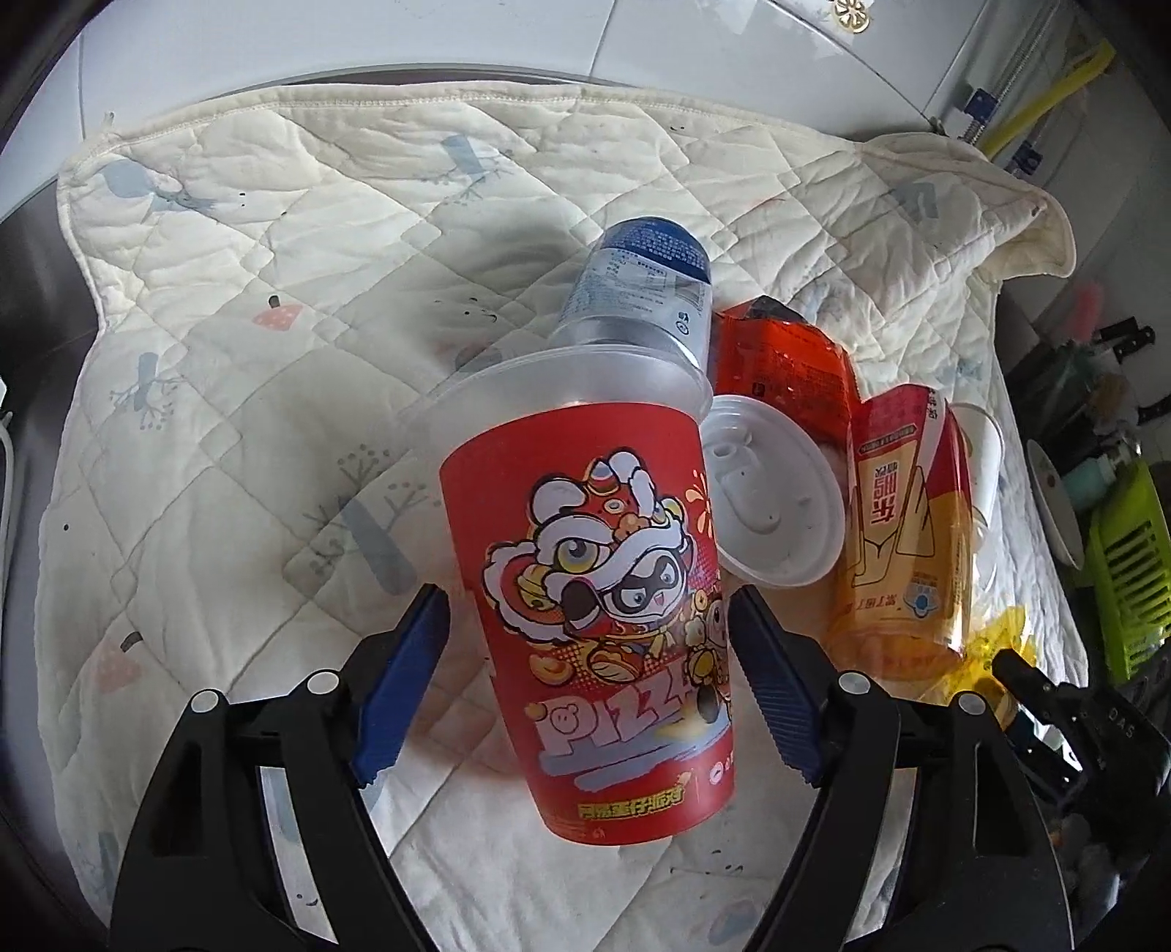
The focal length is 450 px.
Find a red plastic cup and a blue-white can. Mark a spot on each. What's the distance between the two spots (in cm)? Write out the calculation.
Red plastic cup: pixel (579, 517), depth ≈ 8.9 cm
Blue-white can: pixel (644, 285), depth ≈ 16.7 cm
Difference across the image ≈ 8.6 cm
Depth difference = 16.7 − 8.9 = 7.8 cm
Total distance = √(difference across the image² + depth difference²) = √(8.6² + 7.8²) = 11.6 cm
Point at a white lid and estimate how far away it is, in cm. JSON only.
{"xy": [778, 513], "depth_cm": 20.2}
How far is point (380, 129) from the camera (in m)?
0.152
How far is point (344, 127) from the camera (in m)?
0.144
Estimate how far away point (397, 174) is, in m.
0.184
